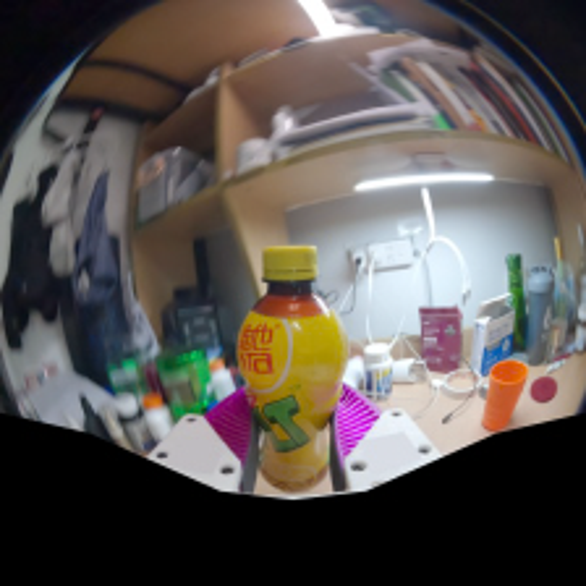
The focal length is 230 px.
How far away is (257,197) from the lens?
0.46 m

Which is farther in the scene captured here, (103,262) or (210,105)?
(210,105)

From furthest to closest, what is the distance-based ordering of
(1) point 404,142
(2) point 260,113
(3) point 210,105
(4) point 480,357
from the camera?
(2) point 260,113 > (3) point 210,105 > (4) point 480,357 > (1) point 404,142

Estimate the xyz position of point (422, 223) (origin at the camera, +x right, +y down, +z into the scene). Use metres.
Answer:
(0.386, -0.205, 0.590)

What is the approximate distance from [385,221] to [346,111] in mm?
409

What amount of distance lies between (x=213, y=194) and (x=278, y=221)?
21.0cm

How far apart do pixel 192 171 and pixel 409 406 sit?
0.74 m

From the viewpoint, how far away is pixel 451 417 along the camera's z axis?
26.9cm

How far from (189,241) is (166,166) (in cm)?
35.6

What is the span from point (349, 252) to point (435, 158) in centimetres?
41.0

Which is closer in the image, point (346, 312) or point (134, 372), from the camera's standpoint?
point (134, 372)

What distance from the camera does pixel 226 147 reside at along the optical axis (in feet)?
1.30

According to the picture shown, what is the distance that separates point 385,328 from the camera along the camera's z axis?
658mm

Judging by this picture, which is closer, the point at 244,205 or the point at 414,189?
the point at 244,205

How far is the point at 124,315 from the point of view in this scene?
18.74 inches

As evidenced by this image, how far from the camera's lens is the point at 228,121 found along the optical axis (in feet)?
1.32

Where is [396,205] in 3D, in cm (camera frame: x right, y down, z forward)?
(30.9, -26.2, 60.9)

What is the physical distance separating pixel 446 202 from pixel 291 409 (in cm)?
74.1

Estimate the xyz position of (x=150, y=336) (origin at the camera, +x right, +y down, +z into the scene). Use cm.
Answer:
(-37.3, 11.5, 49.8)

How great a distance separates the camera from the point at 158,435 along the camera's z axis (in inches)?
10.14

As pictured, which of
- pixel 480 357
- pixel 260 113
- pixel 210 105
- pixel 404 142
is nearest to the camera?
pixel 404 142

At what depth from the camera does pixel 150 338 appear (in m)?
0.49

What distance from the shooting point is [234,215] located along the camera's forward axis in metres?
0.41
